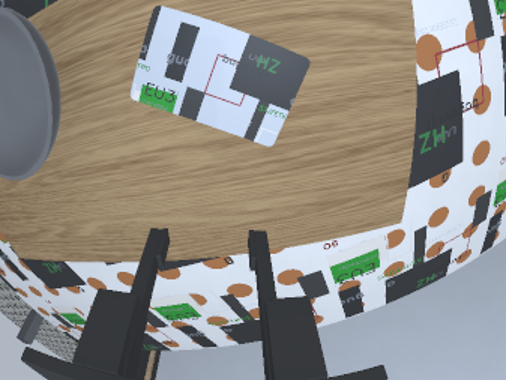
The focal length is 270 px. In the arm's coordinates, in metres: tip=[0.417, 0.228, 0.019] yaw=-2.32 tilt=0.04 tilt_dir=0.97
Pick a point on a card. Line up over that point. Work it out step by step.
Card: at (216, 75)
Spot straight below the gripper: (215, 187)
Error right in the picture ≈ 0.002 m
Error up in the picture ≈ 0.069 m
Picture right, in the arm's axes = (cos(yaw), sin(yaw)) = (cos(-2.32), sin(-2.32)) = (-0.681, -0.732)
Picture up, in the arm's axes = (-sin(yaw), cos(yaw)) = (0.732, -0.681)
Move = error right × picture right + error up × picture up = 0.002 × (-0.681, -0.732) + 0.069 × (0.732, -0.681) = (0.049, -0.048) m
New position = tip + move = (0.417, 0.228) + (0.049, -0.048) = (0.466, 0.180) m
Length of the move = √(0.049² + (-0.048)²) = 0.069 m
Lined up before moving (within 0.02 m)? 0.069 ≥ 0.02, so no
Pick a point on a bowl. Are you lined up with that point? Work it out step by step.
Bowl: at (3, 92)
Spot straight below the gripper: (215, 187)
Error right in the picture ≈ -0.150 m
Error up in the picture ≈ 0.069 m
Picture right, in the arm's axes = (cos(yaw), sin(yaw)) = (cos(-2.32), sin(-2.32)) = (-0.681, -0.732)
Picture up, in the arm's axes = (-sin(yaw), cos(yaw)) = (0.732, -0.681)
Move = error right × picture right + error up × picture up = -0.150 × (-0.681, -0.732) + 0.069 × (0.732, -0.681) = (0.153, 0.063) m
New position = tip + move = (0.417, 0.228) + (0.153, 0.063) = (0.570, 0.291) m
Length of the move = √(0.153² + 0.063²) = 0.165 m
Lined up (within 0.02 m)? 0.165 ≥ 0.02, so no
